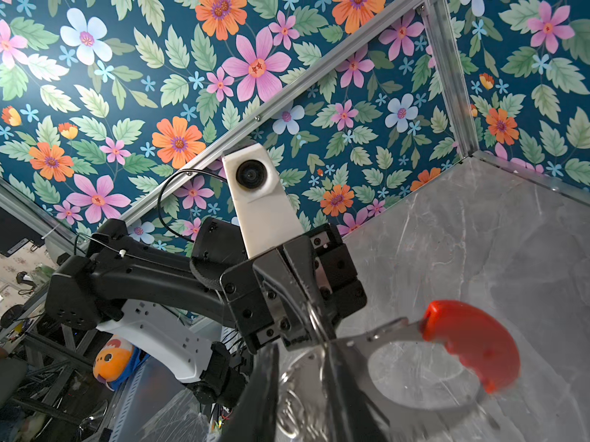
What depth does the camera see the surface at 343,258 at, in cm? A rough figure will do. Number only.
20
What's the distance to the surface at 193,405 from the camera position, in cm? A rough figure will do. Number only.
62
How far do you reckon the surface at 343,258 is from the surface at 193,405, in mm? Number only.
635
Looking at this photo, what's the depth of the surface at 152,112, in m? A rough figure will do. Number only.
0.57
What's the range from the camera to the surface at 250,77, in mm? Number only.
562
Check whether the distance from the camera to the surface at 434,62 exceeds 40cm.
yes
